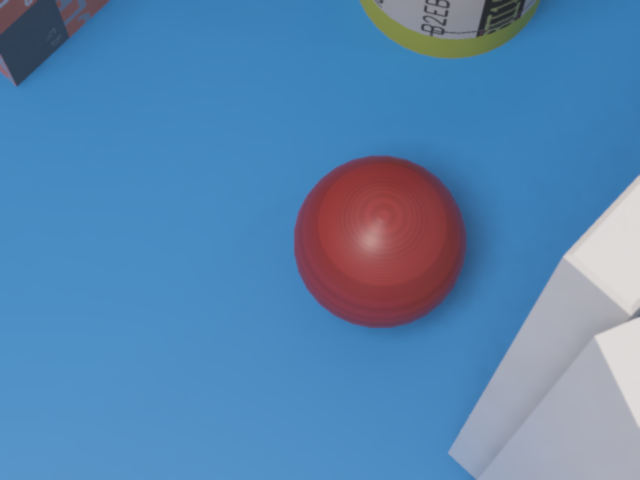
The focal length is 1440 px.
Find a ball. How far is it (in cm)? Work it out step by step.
Pixel: (380, 241)
Edge pixels: (294, 241), (466, 241)
Size in pixels = 466 − 294 = 172 px
Real size ≈ 4.9 cm
Distance from the camera = focal length × real size / size in pixels = 1440 × 4.9 / 172 = 41.0 cm
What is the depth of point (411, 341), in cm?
43.8
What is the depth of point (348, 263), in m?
0.398
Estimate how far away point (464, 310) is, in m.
0.441
